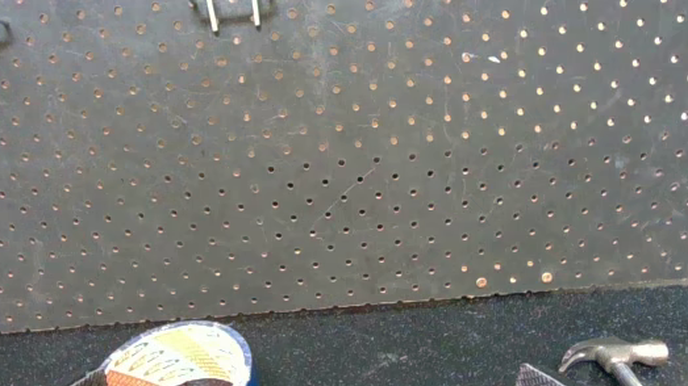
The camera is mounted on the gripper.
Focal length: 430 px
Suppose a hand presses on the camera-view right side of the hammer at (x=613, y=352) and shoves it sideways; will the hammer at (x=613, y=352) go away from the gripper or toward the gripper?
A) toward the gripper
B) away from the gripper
A) toward the gripper
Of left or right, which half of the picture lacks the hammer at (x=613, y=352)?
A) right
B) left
B) left
